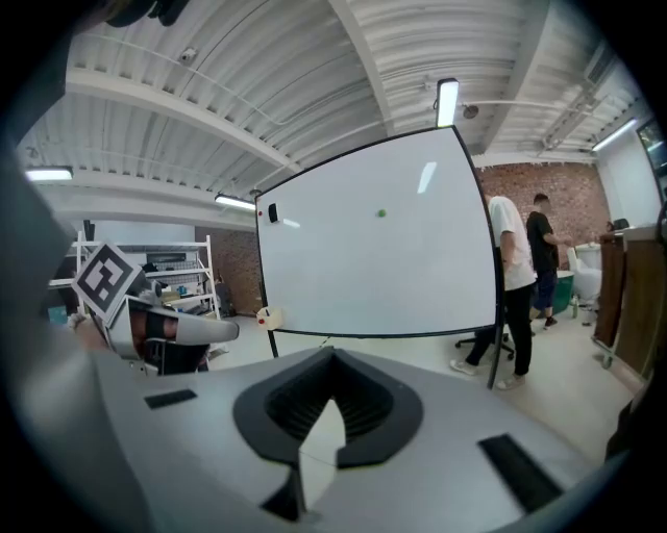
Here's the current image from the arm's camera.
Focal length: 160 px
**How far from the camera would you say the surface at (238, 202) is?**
Somewhere near 220.6 cm.

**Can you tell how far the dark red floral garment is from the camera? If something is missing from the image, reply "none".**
none

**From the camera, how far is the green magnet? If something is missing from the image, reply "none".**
Maybe 65.0 cm.

